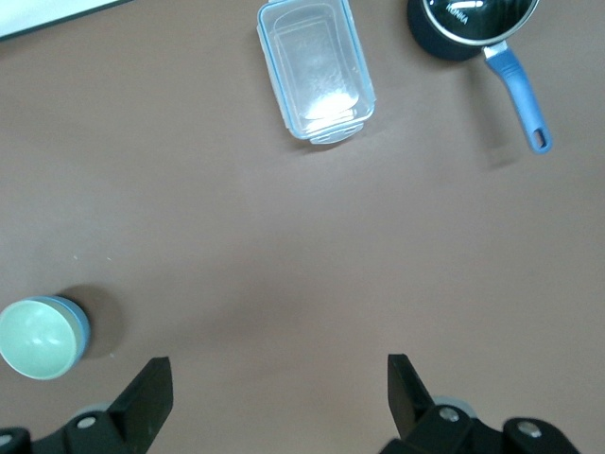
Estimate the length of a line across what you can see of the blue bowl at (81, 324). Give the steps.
Physical size ≈ 13.4 cm
Edge pixels: (45, 296), (45, 379)
Apparent size = 379 − 296 = 83 px
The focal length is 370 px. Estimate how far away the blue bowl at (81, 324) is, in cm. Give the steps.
Depth = focal length × physical size ÷ apparent size = 370 × 13.4 ÷ 83 = 59.7 cm
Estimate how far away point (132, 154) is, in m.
0.617
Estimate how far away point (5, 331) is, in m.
0.581
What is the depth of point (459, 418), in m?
0.101
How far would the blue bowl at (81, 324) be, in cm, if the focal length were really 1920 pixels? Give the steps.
Depth = focal length × physical size ÷ apparent size = 1920 × 13.4 ÷ 83 = 310.0 cm
